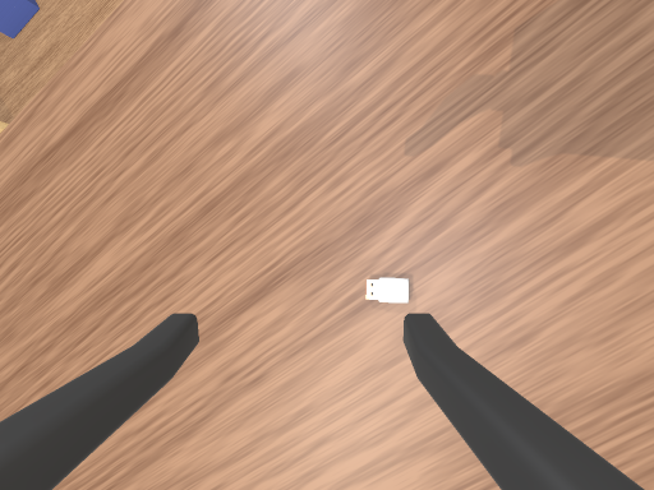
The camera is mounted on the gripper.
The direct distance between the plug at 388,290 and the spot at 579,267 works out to 12 cm.
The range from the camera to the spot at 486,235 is 25 cm.
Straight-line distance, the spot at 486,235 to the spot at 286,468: 22 cm.
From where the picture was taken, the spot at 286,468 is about 29 cm away.
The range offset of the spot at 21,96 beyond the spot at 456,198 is 104 cm.
